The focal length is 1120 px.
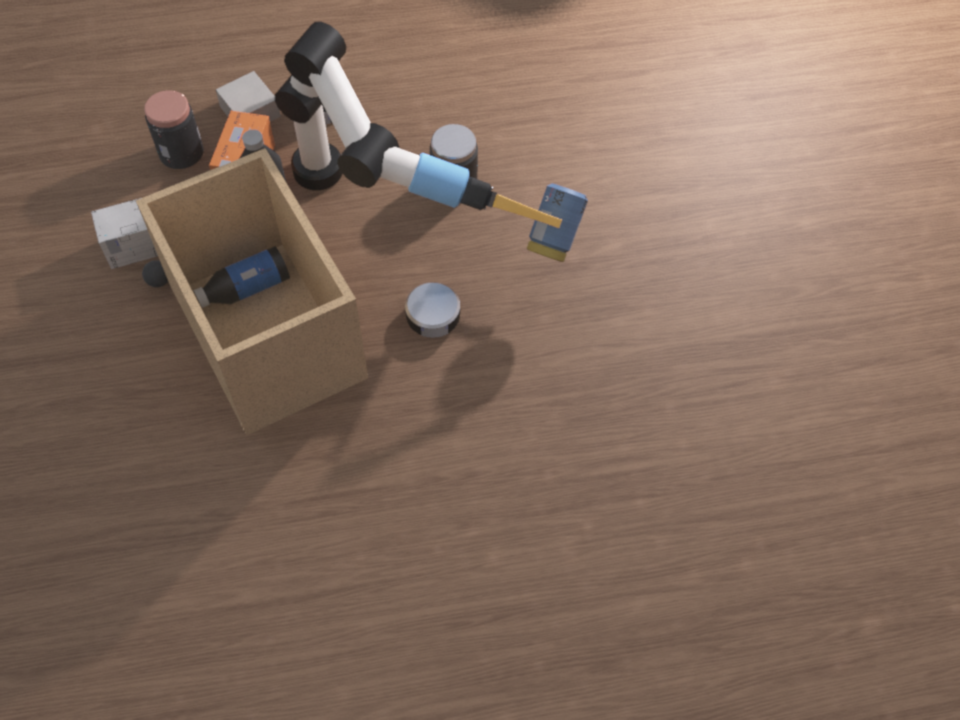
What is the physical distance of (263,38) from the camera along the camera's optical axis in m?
2.059

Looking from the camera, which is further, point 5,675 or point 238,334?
point 238,334

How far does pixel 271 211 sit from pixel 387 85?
39.9 cm

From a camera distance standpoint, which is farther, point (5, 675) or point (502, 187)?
point (502, 187)

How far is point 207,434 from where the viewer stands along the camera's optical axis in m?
1.656

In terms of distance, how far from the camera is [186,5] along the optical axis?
210.0 cm

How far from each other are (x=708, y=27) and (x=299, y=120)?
82.0 centimetres

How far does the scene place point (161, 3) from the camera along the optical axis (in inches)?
82.75

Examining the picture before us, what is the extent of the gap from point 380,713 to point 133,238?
82.5cm

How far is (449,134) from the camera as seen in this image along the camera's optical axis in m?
1.809

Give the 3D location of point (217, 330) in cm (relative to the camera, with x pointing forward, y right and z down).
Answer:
(174.2, -40.7, -4.6)

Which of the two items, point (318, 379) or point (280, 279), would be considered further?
point (280, 279)

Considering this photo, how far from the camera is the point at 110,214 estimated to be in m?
1.765

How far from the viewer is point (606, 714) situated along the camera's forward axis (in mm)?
1459

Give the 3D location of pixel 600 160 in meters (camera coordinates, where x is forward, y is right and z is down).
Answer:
(1.922, 0.206, -0.341)

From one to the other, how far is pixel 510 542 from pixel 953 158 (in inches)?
40.97

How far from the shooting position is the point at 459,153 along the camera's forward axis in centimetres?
178.9

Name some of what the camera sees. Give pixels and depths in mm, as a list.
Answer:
- box (248,97): 1928 mm
- can (432,309): 1727 mm
